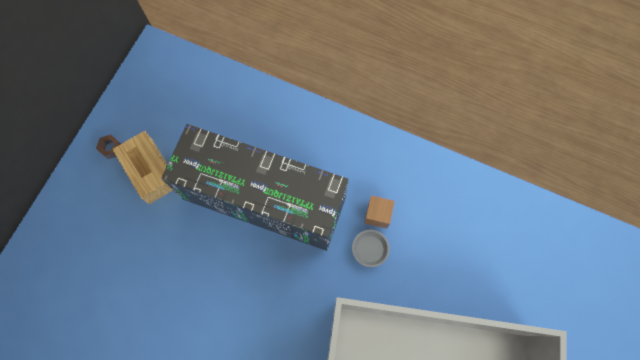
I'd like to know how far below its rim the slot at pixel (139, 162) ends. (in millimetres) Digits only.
30

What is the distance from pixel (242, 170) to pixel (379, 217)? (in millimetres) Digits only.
211

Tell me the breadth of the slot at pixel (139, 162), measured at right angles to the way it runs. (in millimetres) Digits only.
18

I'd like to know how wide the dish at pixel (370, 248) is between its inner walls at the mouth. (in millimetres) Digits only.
50

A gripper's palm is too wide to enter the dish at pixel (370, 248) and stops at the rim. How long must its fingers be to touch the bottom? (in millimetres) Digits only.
9

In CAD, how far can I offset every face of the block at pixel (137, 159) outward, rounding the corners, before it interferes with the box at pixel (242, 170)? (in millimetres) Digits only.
13

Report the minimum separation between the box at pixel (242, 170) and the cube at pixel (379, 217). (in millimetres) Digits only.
36

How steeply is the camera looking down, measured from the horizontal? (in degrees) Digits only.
73

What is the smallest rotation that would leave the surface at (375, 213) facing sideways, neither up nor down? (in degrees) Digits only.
90

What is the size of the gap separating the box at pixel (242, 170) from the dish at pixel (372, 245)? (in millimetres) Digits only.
32

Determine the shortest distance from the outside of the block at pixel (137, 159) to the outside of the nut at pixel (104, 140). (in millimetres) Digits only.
6

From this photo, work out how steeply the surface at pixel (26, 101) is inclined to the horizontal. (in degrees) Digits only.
90

